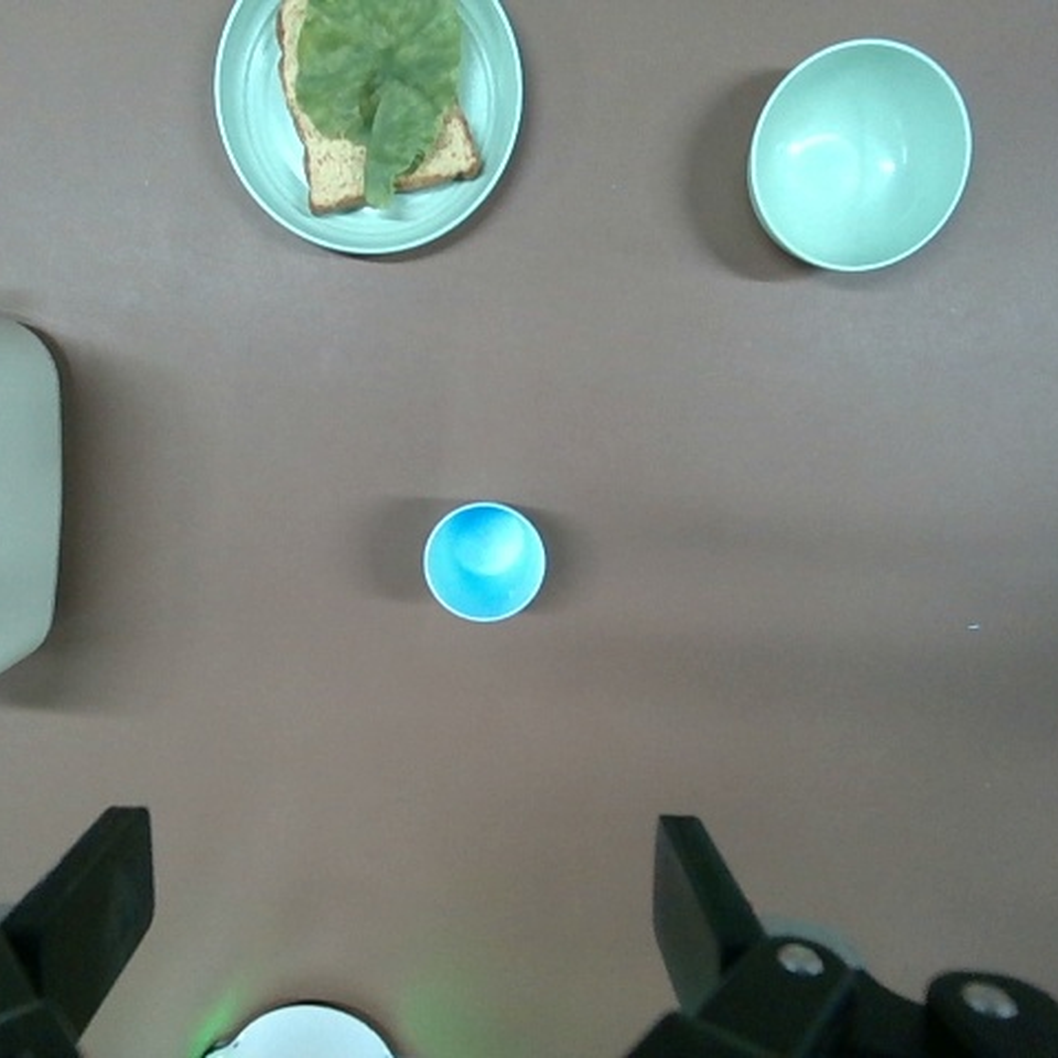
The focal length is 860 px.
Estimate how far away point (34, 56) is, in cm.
57.2
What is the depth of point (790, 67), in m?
0.566
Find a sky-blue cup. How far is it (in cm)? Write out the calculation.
Position in the image: (483, 560)
Edges: (424, 562), (545, 562)
Span in the image = 545 − 424 = 121 px
Actual span ≈ 8.4 cm
Distance from the camera = focal length × actual span / span in the image = 860 × 8.4 / 121 = 59.7 cm
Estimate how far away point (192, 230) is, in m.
0.591
